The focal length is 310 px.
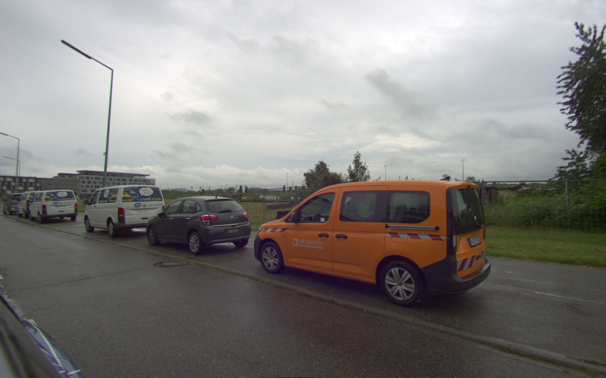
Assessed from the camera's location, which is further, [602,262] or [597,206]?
[597,206]

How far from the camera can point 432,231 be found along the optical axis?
4174mm

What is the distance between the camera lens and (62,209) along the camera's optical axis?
19.5m

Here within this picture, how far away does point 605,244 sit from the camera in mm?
9739

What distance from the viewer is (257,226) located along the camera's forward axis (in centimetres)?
614

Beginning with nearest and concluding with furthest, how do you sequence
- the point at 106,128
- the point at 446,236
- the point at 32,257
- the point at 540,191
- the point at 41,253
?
the point at 446,236, the point at 32,257, the point at 41,253, the point at 106,128, the point at 540,191

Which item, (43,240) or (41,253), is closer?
(41,253)

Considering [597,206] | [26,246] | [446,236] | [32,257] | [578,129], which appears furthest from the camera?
[578,129]

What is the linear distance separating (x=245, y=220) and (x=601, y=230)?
13.8 metres

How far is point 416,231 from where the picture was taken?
427cm

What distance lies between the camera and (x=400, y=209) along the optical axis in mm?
4526

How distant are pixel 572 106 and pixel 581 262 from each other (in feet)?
64.5

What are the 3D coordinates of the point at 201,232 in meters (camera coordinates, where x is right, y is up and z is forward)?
(-2.48, -1.12, 8.08)

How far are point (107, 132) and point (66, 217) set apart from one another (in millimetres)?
6744

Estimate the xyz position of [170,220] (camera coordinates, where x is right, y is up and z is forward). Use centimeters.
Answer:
(-372, -92, 913)

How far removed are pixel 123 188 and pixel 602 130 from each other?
1085 inches

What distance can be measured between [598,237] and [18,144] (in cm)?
5120

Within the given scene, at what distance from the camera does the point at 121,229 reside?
11664 millimetres

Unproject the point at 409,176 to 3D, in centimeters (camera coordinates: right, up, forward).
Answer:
(172, 18, 490)

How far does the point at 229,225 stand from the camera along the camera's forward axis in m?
8.47

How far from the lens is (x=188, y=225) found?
8.52m

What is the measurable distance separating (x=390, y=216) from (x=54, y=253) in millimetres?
9186

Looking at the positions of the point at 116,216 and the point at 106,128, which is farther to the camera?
the point at 106,128
